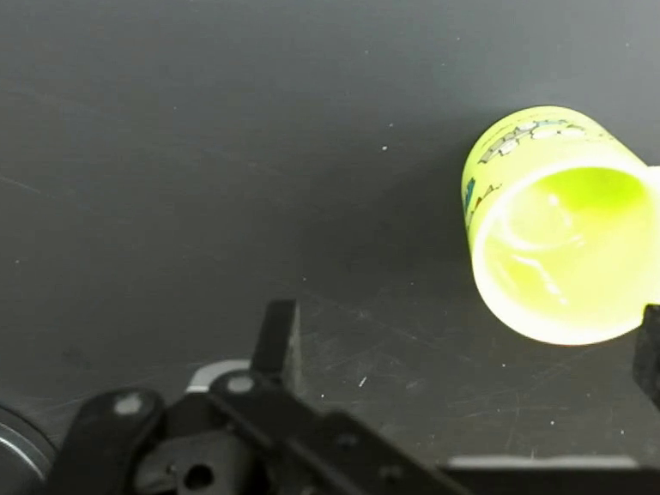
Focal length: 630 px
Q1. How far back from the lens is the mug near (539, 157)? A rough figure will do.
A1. 0.24 m

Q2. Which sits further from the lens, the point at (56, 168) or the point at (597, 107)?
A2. the point at (56, 168)

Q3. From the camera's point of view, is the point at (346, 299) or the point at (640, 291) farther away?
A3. the point at (346, 299)

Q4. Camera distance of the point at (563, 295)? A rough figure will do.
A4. 0.29 m

